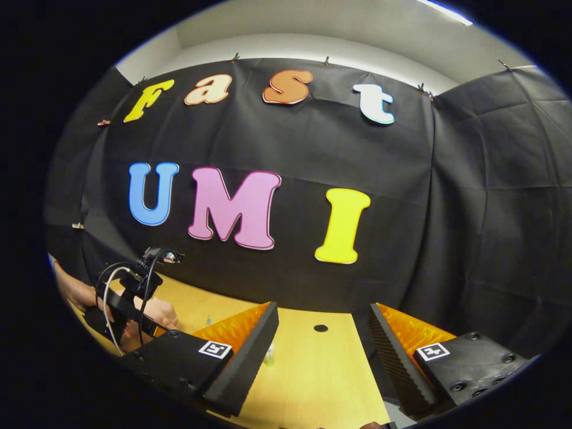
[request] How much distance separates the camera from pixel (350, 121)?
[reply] roughly 62.5 centimetres
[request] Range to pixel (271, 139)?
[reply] roughly 65.6 centimetres
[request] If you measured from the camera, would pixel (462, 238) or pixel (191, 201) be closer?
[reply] pixel (462, 238)
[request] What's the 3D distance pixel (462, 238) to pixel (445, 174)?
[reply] roughly 30.3 centimetres
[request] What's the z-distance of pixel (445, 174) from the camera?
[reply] roughly 54.8 centimetres
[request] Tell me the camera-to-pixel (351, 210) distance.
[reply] roughly 64.5 centimetres
